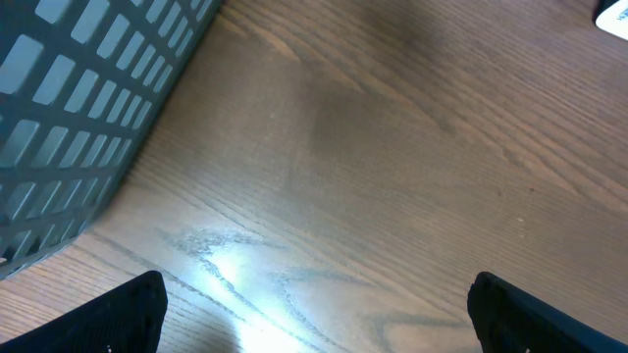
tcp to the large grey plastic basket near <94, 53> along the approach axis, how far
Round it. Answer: 5 inches
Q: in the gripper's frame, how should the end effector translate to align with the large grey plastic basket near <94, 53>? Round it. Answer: 5 inches left / 2 inches up
